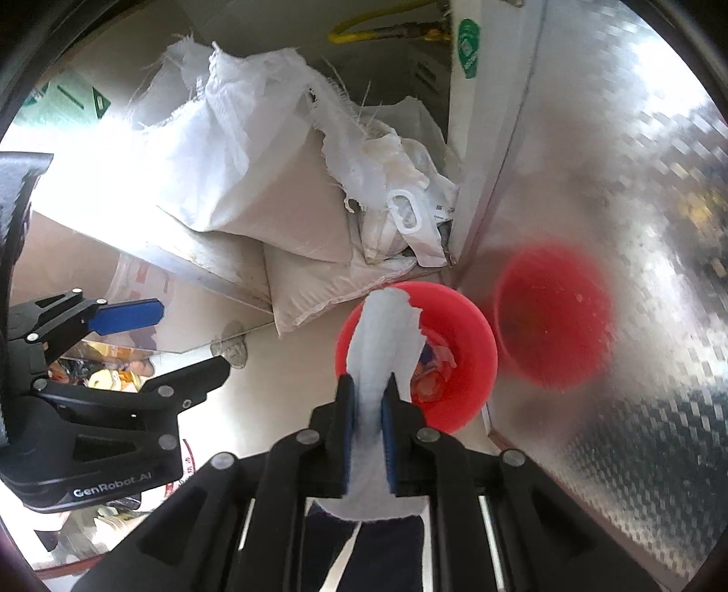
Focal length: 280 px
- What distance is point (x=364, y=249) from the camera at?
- 49.8 centimetres
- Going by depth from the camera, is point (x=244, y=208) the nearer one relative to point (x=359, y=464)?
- No
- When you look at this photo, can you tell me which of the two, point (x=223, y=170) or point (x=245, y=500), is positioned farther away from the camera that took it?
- Point (x=223, y=170)
